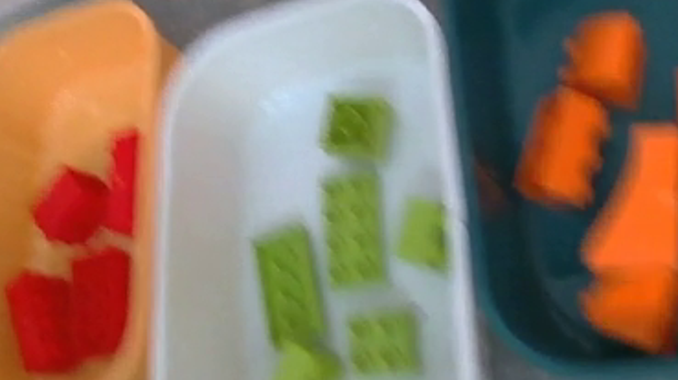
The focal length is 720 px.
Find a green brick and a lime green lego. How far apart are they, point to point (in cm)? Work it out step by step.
Green brick: at (357, 122), depth ≈ 39.0 cm
Lime green lego: at (289, 281), depth ≈ 39.4 cm
Offset in the image plane ≈ 9.5 cm
Depth offset = 39.4 - 39.0 = 0.4 cm
Total distance = √(offset in the image plane² + depth offset²) = √(9.5² + 0.4²) = 9.5 cm
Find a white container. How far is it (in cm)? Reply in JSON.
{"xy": [243, 167], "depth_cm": 42.9}
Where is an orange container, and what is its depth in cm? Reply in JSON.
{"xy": [68, 79], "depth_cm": 49.1}
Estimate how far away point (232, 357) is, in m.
0.39
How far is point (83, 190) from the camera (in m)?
0.45
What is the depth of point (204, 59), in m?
0.40
